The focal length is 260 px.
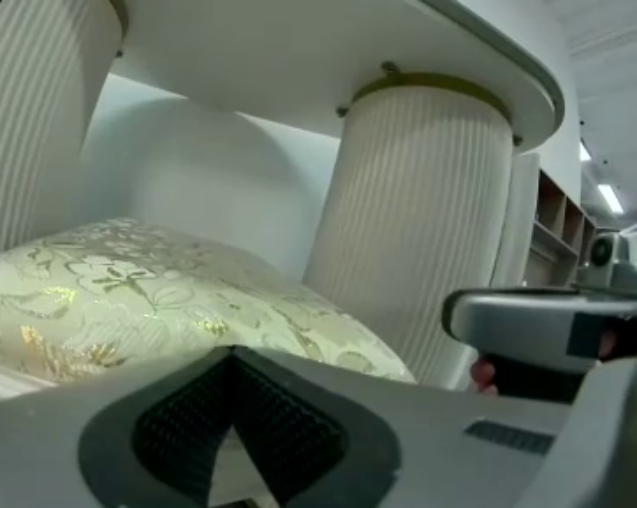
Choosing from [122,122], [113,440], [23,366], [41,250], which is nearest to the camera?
[113,440]

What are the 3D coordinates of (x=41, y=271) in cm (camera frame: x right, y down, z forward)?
(-14.9, 1.6, 9.6)

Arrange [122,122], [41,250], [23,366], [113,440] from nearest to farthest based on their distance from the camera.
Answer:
[113,440]
[23,366]
[41,250]
[122,122]

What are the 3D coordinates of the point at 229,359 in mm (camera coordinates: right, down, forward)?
(-34, 44, 101)

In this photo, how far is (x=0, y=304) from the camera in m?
0.069

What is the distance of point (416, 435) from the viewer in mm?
59

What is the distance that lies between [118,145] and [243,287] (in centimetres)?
46.4

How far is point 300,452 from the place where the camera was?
0.075 m

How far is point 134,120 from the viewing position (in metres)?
0.412

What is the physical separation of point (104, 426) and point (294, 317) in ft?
0.440

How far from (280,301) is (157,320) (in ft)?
0.294

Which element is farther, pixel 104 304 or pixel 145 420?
pixel 104 304

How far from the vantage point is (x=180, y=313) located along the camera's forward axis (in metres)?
0.125

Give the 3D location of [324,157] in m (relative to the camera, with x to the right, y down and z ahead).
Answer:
(0.020, -0.209, 0.566)

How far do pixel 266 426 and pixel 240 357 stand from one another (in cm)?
2.8

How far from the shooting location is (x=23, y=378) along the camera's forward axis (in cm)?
6.8

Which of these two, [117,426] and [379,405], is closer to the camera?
[117,426]

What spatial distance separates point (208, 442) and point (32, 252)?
0.154 m

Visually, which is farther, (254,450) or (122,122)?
(122,122)

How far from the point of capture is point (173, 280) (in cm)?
14.8

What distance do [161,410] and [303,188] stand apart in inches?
21.66

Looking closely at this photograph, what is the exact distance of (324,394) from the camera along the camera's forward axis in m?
0.079

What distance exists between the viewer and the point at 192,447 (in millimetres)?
78
